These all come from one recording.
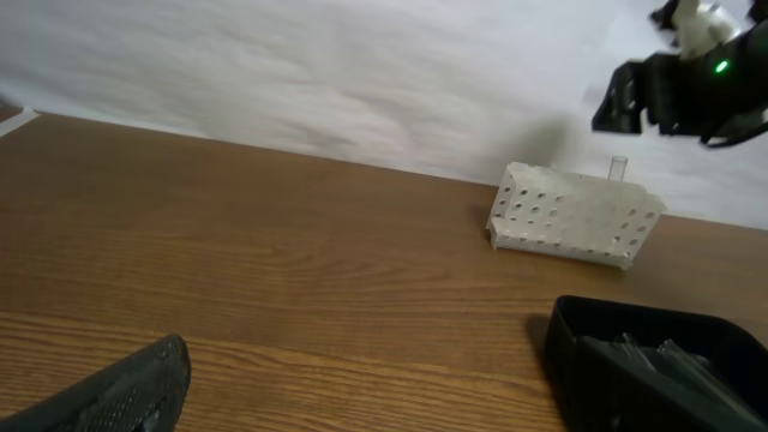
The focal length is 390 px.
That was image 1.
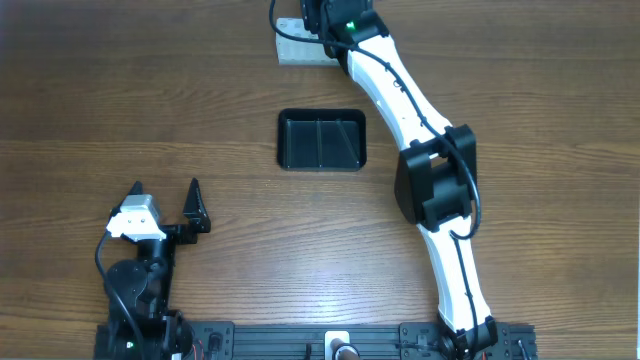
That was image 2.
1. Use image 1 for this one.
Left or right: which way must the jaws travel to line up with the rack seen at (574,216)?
right
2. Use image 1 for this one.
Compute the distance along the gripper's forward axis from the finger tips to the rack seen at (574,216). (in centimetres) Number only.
36.2
